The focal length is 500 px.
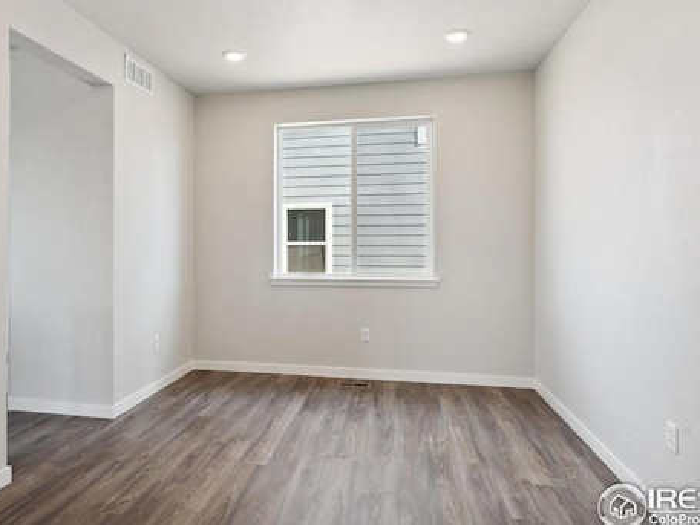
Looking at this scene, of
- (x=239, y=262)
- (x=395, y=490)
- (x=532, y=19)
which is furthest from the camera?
(x=239, y=262)

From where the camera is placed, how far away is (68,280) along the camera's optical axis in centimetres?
331

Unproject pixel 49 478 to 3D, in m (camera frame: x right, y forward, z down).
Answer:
(-1.52, 2.45, 1.09)

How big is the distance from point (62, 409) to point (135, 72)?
248cm

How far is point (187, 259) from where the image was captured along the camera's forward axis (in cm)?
452

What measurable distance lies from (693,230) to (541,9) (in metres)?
1.77

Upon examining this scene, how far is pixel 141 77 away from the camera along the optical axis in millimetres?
3575

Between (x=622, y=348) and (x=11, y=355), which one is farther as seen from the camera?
(x=11, y=355)

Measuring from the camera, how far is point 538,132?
162 inches

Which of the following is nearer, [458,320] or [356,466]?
[356,466]

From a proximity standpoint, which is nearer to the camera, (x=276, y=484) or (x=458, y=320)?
(x=276, y=484)

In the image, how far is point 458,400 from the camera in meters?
3.97

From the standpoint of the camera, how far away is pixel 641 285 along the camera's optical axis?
2446mm

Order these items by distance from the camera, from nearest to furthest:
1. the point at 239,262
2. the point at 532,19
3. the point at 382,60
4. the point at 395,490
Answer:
the point at 395,490
the point at 532,19
the point at 382,60
the point at 239,262

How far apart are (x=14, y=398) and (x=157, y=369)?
1.01m

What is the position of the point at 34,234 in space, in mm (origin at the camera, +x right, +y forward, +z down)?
(-2249, 3332, -195)

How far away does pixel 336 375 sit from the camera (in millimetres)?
4511

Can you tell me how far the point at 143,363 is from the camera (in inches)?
147

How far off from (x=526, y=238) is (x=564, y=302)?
0.88 m

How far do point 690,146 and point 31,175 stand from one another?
12.4 feet

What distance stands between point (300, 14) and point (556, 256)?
240cm

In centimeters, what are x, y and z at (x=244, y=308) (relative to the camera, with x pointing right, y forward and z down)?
(-100, 462, 42)

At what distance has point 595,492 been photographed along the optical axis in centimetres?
256
